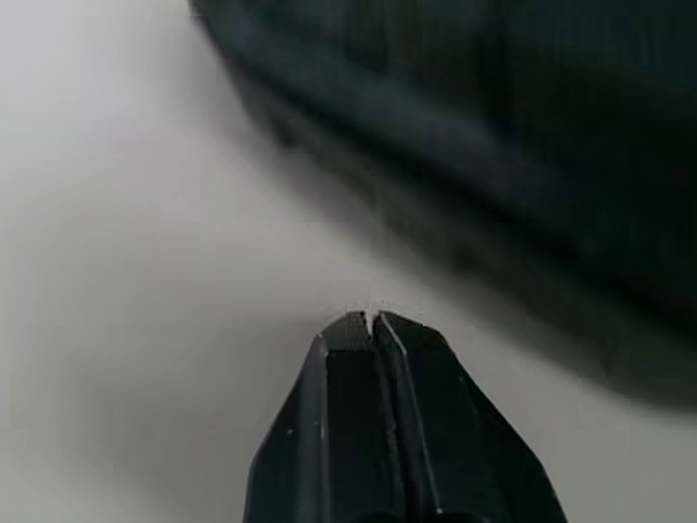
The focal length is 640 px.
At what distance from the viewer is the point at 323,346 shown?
0.08 m

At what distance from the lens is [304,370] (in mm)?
78

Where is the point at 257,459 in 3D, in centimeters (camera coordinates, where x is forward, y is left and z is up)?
(6.6, 1.0, -2.1)

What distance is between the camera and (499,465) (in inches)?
2.52

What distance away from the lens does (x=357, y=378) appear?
73 millimetres

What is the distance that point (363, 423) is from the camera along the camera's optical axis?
66 millimetres

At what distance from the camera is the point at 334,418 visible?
66mm

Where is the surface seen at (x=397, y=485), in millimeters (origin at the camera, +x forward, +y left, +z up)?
(61, -5, -22)

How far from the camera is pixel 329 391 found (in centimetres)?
7.0

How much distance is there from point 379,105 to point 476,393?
0.04 meters

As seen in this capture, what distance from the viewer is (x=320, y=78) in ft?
0.33

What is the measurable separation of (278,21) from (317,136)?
0.02 metres

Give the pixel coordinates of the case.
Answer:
(580,105)
